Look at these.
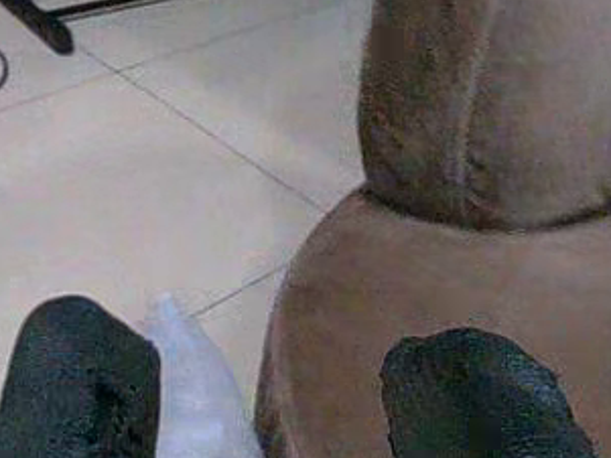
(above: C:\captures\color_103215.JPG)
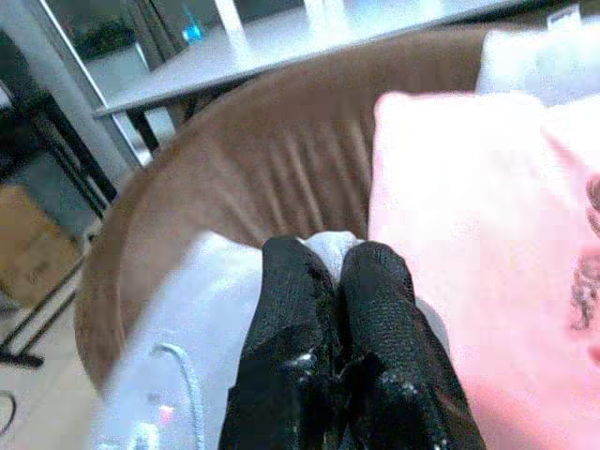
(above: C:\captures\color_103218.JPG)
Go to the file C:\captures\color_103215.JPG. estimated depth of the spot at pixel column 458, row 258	54 cm
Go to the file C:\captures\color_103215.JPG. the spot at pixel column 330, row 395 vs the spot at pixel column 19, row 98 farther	The spot at pixel column 19, row 98
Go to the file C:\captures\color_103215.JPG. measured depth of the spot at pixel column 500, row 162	53 cm
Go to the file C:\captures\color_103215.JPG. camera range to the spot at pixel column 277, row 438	46 cm
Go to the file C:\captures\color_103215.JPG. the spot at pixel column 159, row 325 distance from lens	50 cm
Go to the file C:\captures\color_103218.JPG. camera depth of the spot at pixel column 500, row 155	29 cm
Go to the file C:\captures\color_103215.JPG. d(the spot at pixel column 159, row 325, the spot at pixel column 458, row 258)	19 cm
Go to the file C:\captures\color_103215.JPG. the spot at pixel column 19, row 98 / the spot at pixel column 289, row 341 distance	98 cm
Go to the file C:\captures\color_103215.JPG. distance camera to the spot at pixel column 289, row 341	50 cm
